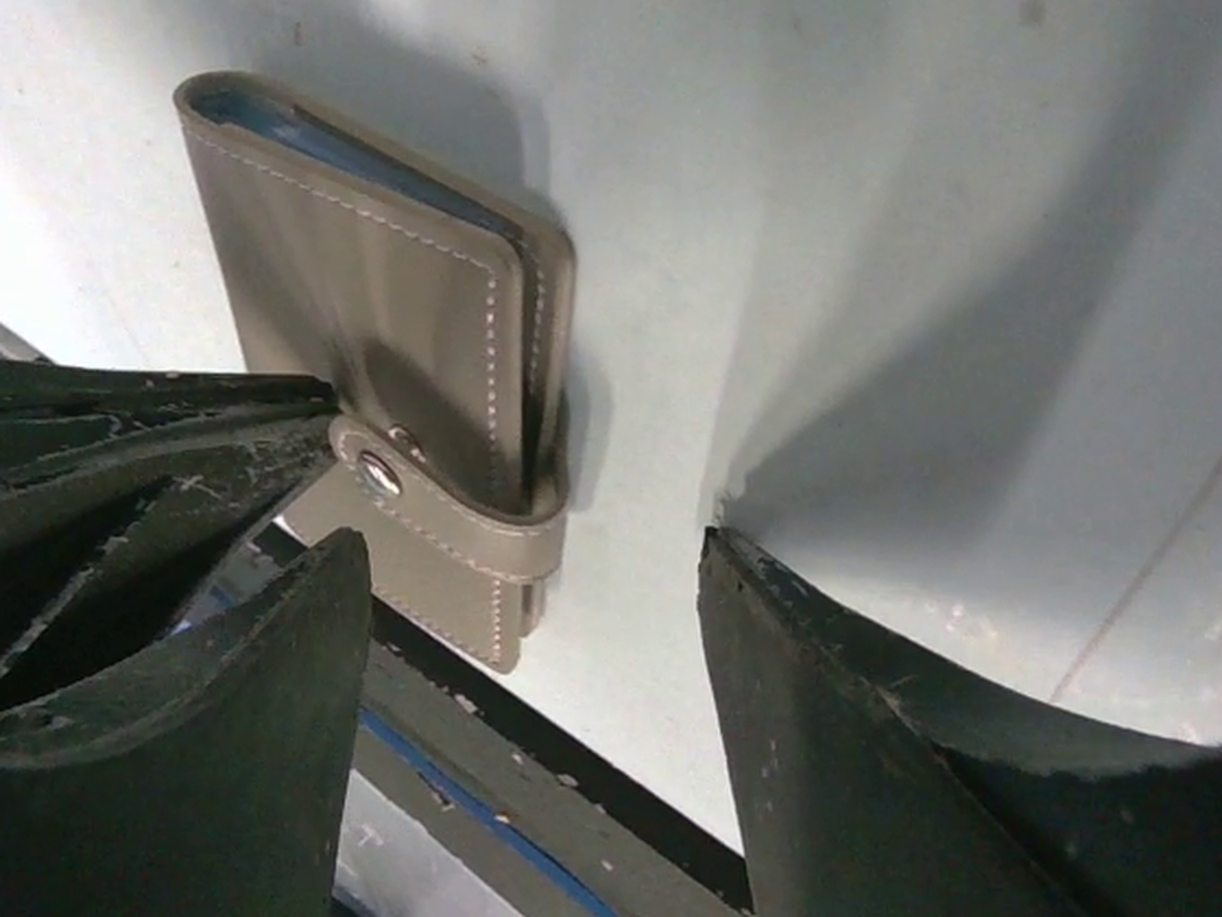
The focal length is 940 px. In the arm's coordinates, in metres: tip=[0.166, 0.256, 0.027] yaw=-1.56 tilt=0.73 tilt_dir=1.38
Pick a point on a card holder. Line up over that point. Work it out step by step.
Card holder: pixel (400, 278)
Spot straight below the gripper: (554, 528)
Gap right in the picture ≈ -0.026 m
Gap up in the picture ≈ 0.040 m
Picture right, in the arm's axes = (cos(yaw), sin(yaw)) = (cos(-1.56), sin(-1.56)) = (0.011, -1.000)
Picture up, in the arm's axes = (-sin(yaw), cos(yaw)) = (1.000, 0.011)
Move = gap right * picture right + gap up * picture up = -0.026 * (0.011, -1.000) + 0.040 * (1.000, 0.011) = (0.040, 0.026) m
New position = tip + move = (0.166, 0.256) + (0.040, 0.026) = (0.206, 0.282) m
Length of the move = sqrt(0.040^2 + 0.026^2) = 0.048 m
Lined up before the move (within 0.02 m)? 0.048 >= 0.02, so no
